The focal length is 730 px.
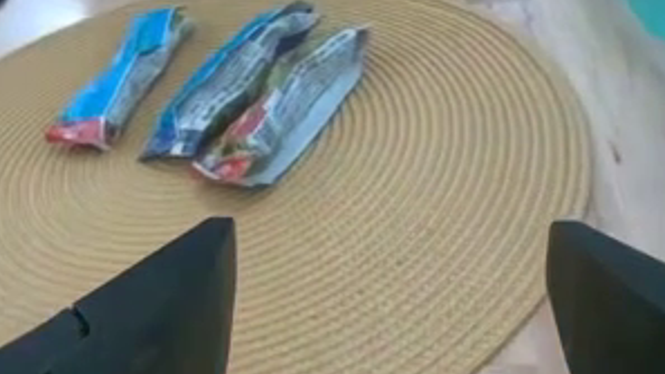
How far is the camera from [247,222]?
30.8 cm

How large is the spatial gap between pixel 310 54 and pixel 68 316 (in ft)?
1.023

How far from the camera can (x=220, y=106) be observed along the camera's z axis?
35.2 centimetres

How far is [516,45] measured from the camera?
15.42 inches

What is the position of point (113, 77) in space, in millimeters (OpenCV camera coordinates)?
(-117, -59, 381)

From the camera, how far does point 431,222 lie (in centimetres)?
29.4

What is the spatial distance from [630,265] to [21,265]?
273 mm

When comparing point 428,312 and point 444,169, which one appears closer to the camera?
point 428,312

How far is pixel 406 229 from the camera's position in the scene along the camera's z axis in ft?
0.958

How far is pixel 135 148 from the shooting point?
361 mm

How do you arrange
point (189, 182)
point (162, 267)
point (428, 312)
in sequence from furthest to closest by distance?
point (189, 182) > point (428, 312) > point (162, 267)

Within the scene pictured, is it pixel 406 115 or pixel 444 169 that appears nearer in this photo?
pixel 444 169

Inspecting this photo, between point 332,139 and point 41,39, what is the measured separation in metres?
0.247

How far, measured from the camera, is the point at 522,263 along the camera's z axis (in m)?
0.270

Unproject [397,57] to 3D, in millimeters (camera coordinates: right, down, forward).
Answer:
(36, -73, 399)

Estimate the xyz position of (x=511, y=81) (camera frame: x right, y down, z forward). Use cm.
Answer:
(9.1, -5.4, 36.4)

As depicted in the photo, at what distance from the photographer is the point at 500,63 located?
1.244 ft

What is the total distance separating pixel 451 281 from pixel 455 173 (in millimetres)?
63

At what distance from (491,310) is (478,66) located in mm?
165

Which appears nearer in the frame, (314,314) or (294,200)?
(314,314)

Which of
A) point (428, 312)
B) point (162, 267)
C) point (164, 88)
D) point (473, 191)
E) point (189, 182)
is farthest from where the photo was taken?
point (164, 88)

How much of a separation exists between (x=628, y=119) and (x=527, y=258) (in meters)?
0.104

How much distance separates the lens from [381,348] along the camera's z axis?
0.818 ft
